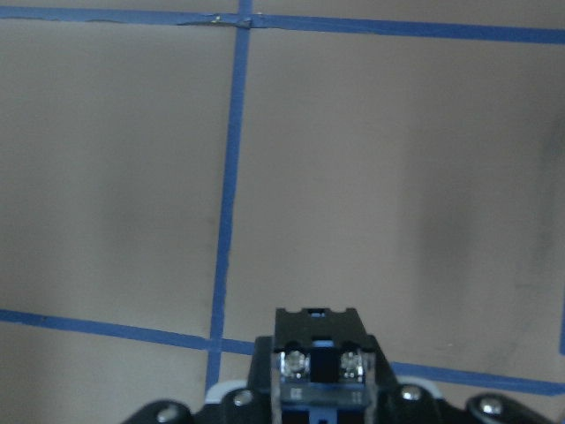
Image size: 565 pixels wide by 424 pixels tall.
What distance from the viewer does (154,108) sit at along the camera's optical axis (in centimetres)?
30.6

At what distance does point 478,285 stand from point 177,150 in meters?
0.235

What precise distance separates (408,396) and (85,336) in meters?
0.283

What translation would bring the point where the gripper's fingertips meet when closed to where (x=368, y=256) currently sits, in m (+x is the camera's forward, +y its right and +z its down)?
(0.131, 0.048, -0.027)

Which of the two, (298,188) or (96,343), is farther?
(96,343)

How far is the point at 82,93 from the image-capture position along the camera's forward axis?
31.2 cm

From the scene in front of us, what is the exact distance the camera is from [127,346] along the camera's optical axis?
0.314 m

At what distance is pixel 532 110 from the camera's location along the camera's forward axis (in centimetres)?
27.6

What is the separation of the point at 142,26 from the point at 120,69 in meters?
0.036

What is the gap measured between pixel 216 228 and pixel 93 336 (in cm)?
13.0

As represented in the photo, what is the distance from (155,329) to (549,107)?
12.62 inches

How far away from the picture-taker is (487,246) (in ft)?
0.924

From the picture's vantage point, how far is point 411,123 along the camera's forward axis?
285 mm

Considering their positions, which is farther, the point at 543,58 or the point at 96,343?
the point at 96,343

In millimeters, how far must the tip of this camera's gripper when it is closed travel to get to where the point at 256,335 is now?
148

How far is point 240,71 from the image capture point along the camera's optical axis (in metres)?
0.297

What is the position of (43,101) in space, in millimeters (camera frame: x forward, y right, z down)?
(315, -185, -87)

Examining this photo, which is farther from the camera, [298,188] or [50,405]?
[50,405]

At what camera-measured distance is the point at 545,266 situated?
0.911ft

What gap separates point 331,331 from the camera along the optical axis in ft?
0.428

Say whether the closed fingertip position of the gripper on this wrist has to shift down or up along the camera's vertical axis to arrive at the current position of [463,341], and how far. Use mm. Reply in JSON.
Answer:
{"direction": "down", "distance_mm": 31}

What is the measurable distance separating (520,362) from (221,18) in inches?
12.66

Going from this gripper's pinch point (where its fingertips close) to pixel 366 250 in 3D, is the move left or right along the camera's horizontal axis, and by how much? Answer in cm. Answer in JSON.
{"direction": "right", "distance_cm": 4.7}

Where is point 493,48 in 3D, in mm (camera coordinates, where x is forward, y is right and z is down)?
(277, 143, -112)

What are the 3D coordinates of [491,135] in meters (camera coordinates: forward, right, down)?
(0.279, 0.142, -0.053)
